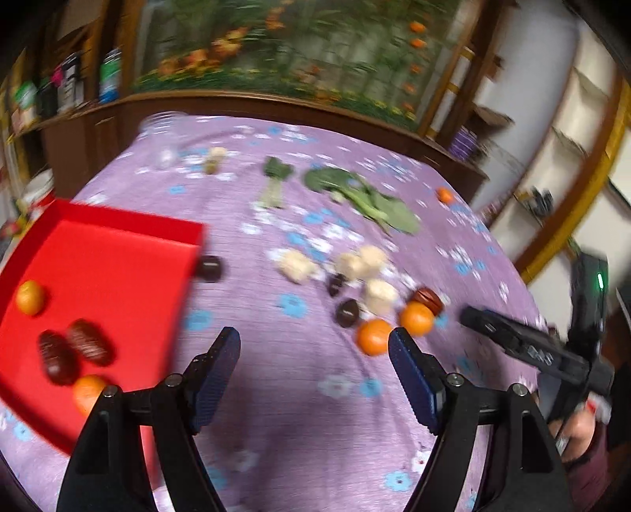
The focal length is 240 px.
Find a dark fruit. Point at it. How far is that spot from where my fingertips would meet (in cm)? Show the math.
Where the fingertips would meet: pixel (314, 328), depth ≈ 13.1 cm
Dark fruit: pixel (209, 268), depth ≈ 20.5 cm
Forward = object depth - fingertip depth = 20.5 - 13.1 = 7.4 cm
Right of the fingertips ≈ -9.5 cm
Down from the fingertips ≈ -3.2 cm
Straight-line distance = √(forward² + right² + down²) = √(7.4² + (-9.5)² + (-3.2)²) = 12.5 cm
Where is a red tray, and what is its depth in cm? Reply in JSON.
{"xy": [118, 244], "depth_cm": 19.8}
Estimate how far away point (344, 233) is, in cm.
31.8
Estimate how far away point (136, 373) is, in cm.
13.4
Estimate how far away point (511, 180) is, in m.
1.18
